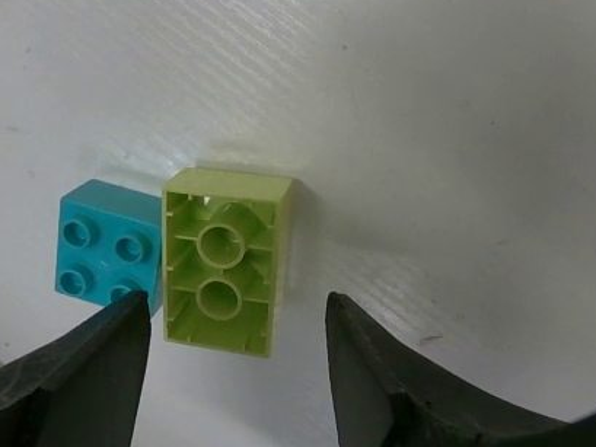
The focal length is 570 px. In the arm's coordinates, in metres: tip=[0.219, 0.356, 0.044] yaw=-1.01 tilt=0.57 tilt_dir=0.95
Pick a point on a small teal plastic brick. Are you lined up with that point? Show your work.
Small teal plastic brick: pixel (110, 223)
Where the gripper would land: (241, 296)
Error right in the image ≈ -0.037 m
Error up in the image ≈ 0.018 m
Image right, in the arm's axes = (cos(yaw), sin(yaw)) = (cos(-1.01), sin(-1.01)) = (0.532, -0.847)
Image up, in the arm's axes = (-sin(yaw), cos(yaw)) = (0.847, 0.532)
Move = error right × image right + error up × image up = -0.037 × (0.532, -0.847) + 0.018 × (0.847, 0.532) = (-0.004, 0.041) m
New position = tip + move = (0.219, 0.356) + (-0.004, 0.041) = (0.215, 0.397) m
Distance to move = √((-0.004)² + 0.041²) = 0.041 m
Lined up (within 0.02 m)? 0.041 ≥ 0.02, so no
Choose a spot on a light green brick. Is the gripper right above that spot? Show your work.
Light green brick: pixel (226, 219)
Where the gripper would land: (241, 296)
Error right in the image ≈ -0.004 m
Error up in the image ≈ 0.022 m
Image right, in the arm's axes = (cos(yaw), sin(yaw)) = (cos(-1.01), sin(-1.01)) = (0.532, -0.847)
Image up, in the arm's axes = (-sin(yaw), cos(yaw)) = (0.847, 0.532)
Move = error right × image right + error up × image up = -0.004 × (0.532, -0.847) + 0.022 × (0.847, 0.532) = (0.017, 0.015) m
New position = tip + move = (0.219, 0.356) + (0.017, 0.015) = (0.236, 0.371) m
Distance to move = √(0.017² + 0.015²) = 0.023 m
Lined up (within 0.02 m)? 0.023 ≥ 0.02, so no
